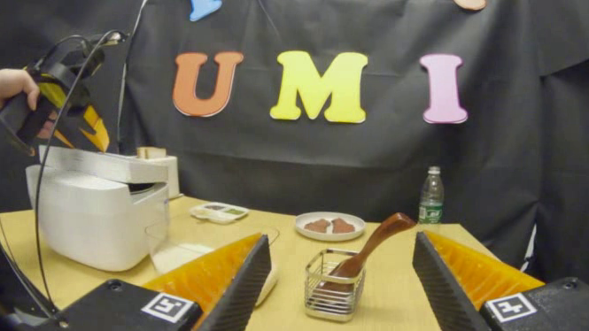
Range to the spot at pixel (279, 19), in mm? about 1006 mm
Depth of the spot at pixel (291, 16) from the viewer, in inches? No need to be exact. about 39 in
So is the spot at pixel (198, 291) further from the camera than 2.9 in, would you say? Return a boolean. true
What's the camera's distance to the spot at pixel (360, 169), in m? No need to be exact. about 0.98 m
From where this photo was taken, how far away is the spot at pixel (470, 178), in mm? about 891 mm
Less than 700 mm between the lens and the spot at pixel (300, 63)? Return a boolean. false
